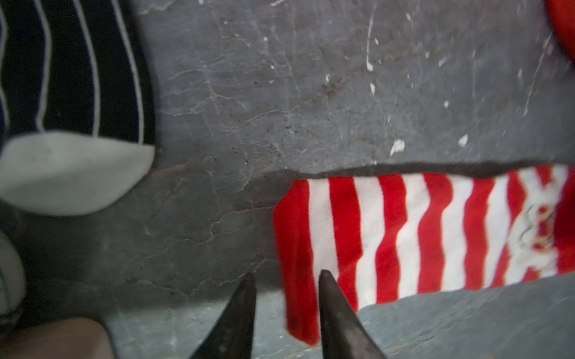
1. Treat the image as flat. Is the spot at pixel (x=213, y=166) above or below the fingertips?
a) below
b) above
b
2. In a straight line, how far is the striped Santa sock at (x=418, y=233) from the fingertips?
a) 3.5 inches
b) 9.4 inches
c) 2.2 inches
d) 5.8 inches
a
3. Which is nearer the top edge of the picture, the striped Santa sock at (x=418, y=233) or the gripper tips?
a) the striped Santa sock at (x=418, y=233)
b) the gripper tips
a
